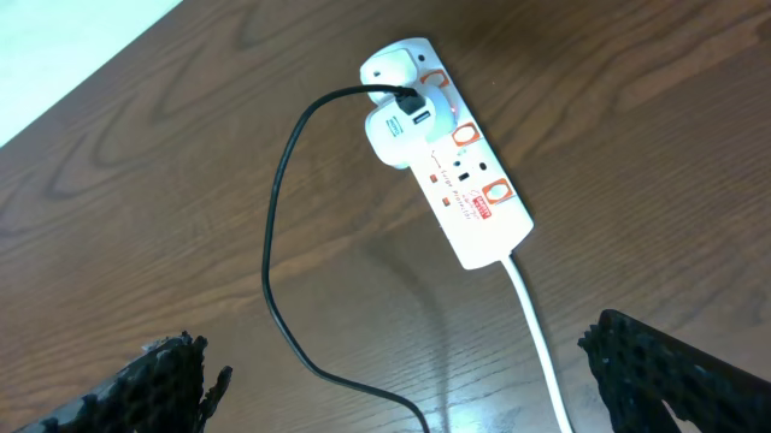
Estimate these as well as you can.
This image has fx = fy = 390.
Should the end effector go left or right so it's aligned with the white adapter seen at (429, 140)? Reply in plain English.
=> Compared with the jaws, the white adapter seen at (429, 140) is off to the right.
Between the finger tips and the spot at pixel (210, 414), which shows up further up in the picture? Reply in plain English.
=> In the picture, the finger tips appear further up.
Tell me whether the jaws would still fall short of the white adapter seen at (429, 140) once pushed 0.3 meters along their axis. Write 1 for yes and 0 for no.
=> 0
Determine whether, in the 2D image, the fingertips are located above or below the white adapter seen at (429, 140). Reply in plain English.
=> In the 2D image, the fingertips are below the white adapter seen at (429, 140).
